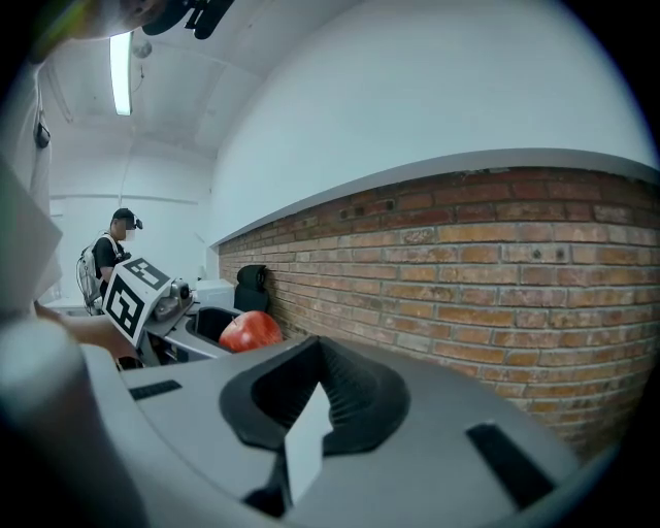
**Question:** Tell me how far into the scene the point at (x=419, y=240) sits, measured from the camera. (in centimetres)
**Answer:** Roughly 43.2 centimetres.

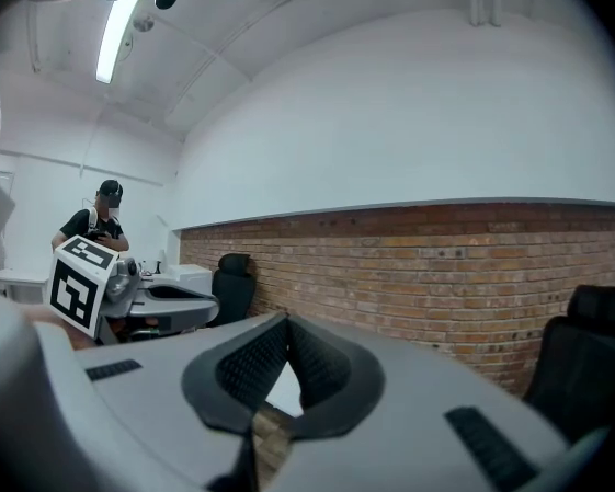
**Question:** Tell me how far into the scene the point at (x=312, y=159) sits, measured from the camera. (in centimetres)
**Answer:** Roughly 84.2 centimetres.

